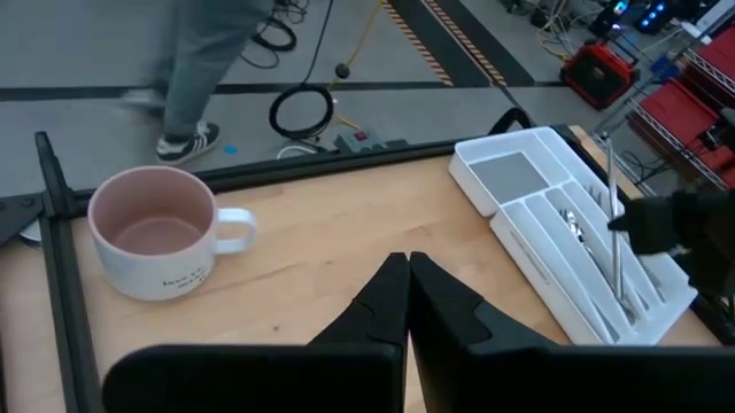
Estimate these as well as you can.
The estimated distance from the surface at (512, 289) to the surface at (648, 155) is 2.64 m.
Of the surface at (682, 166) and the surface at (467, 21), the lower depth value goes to the surface at (682, 166).
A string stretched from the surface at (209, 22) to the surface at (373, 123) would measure 1.06 m.
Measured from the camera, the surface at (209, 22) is 1.10 m away.
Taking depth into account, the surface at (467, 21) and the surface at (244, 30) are 2.80 m apart.
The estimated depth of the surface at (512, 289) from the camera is 0.53 m.
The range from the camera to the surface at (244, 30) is 1.15 m.
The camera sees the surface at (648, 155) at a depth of 2.50 m.
